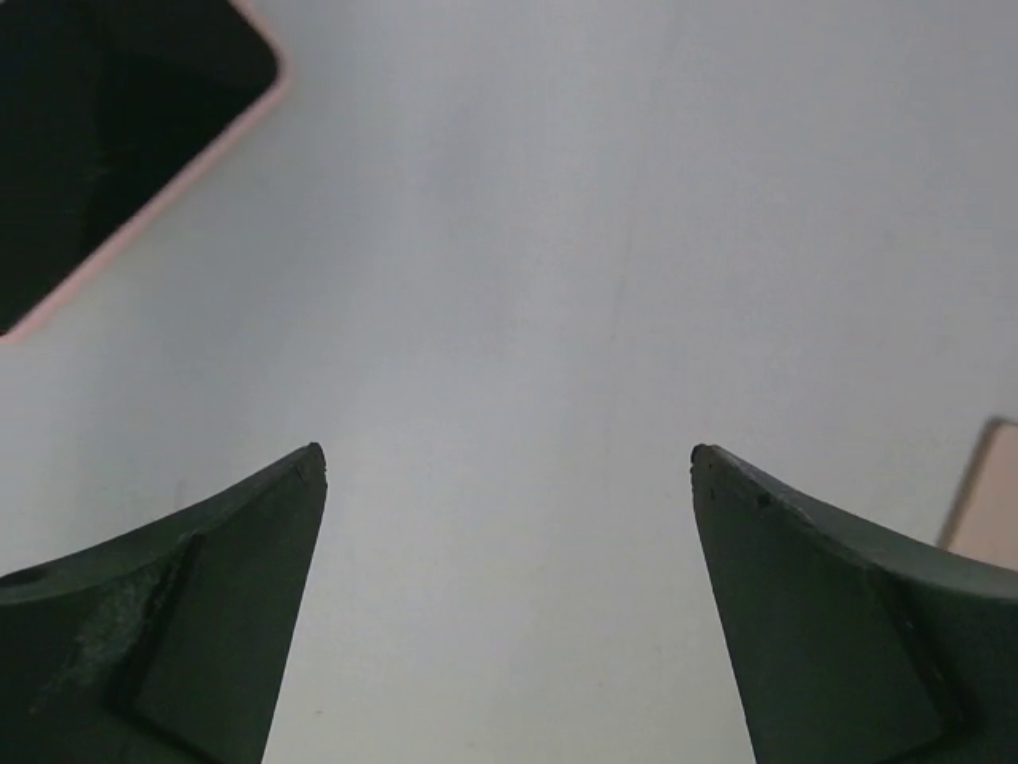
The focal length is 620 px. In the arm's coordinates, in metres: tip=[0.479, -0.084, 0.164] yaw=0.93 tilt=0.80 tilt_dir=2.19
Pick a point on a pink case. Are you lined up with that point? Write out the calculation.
Pink case: pixel (93, 263)
Where the gripper would land if it went straight down: (413, 385)
Gap right in the picture ≈ -0.128 m
Gap up in the picture ≈ 0.055 m
Picture right, in the arm's axes = (cos(yaw), sin(yaw)) = (cos(0.93), sin(0.93)) = (0.598, 0.802)
Picture up, in the arm's axes = (-sin(yaw), cos(yaw)) = (-0.802, 0.598)
Move = gap right * picture right + gap up * picture up = -0.128 * (0.598, 0.802) + 0.055 * (-0.802, 0.598) = (-0.121, -0.070) m
Goal = tip + move = (0.479, -0.084) + (-0.121, -0.070) = (0.358, -0.154) m
Length of the move = sqrt((-0.121)^2 + (-0.070)^2) = 0.140 m
Lined up (within 0.02 m)? 0.140 >= 0.02, so no
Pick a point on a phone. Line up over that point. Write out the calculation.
Phone: pixel (124, 94)
Where the gripper would land if it went straight down: (413, 385)
Gap right in the picture ≈ -0.112 m
Gap up in the picture ≈ 0.120 m
Picture right, in the arm's axes = (cos(yaw), sin(yaw)) = (cos(0.93), sin(0.93)) = (0.598, 0.802)
Picture up, in the arm's axes = (-sin(yaw), cos(yaw)) = (-0.802, 0.598)
Move = gap right * picture right + gap up * picture up = -0.112 * (0.598, 0.802) + 0.120 * (-0.802, 0.598) = (-0.163, -0.018) m
Goal = tip + move = (0.479, -0.084) + (-0.163, -0.018) = (0.316, -0.102) m
Length of the move = sqrt((-0.163)^2 + (-0.018)^2) = 0.164 m
Lined up already (within 0.02 m)? 0.164 >= 0.02, so no
